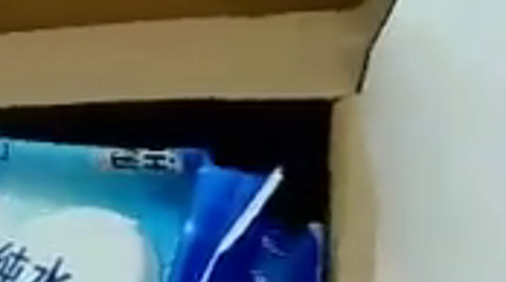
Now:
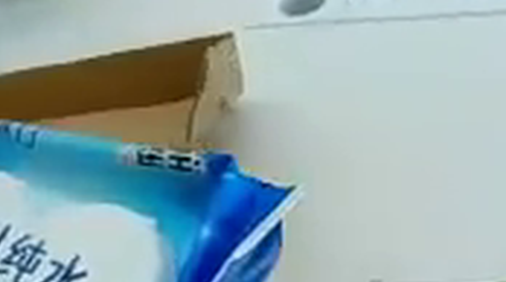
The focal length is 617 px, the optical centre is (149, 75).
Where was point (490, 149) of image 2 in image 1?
out of view
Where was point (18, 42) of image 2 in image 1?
out of view
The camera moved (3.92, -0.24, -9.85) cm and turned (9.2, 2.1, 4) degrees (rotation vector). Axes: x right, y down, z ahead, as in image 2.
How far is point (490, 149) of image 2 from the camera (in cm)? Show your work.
In image 1: out of view, so can't triangulate
Depth ≈ 31.1 cm
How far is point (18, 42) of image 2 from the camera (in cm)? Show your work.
In image 1: out of view, so can't triangulate
Depth ≈ 63.6 cm
